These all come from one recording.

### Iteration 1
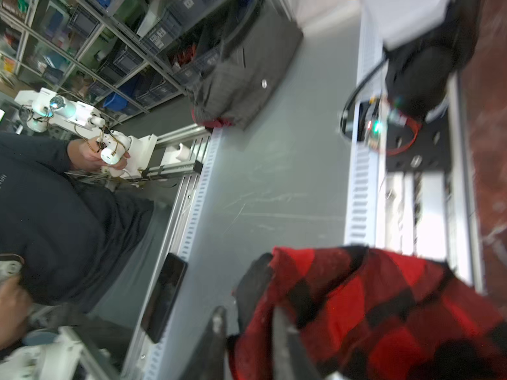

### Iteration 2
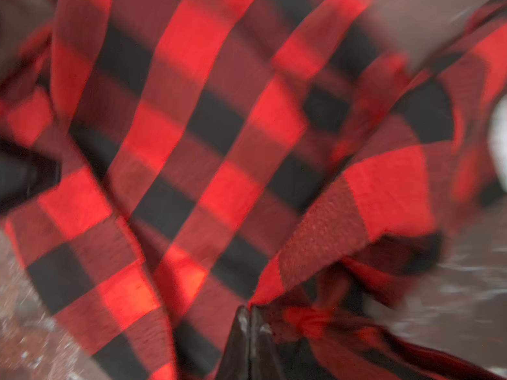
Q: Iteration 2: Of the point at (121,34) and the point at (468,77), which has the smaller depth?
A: the point at (468,77)
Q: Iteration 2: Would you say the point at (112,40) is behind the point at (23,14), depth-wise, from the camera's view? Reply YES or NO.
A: NO

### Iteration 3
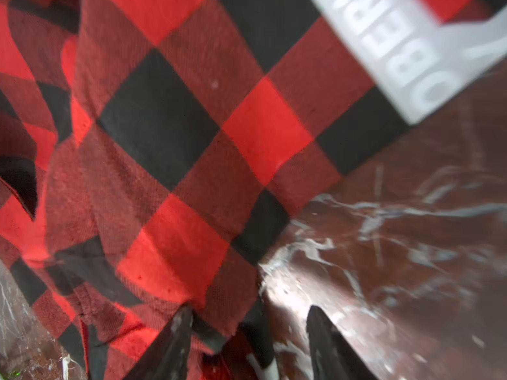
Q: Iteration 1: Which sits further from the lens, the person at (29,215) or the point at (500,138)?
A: the person at (29,215)
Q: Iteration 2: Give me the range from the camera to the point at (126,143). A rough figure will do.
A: 18 cm
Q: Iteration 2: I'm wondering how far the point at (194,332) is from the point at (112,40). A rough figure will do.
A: 22 cm
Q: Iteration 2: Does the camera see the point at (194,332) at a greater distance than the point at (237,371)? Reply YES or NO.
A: YES
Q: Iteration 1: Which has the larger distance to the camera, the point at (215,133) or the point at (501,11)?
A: the point at (215,133)
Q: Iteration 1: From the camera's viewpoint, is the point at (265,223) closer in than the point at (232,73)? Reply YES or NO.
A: YES
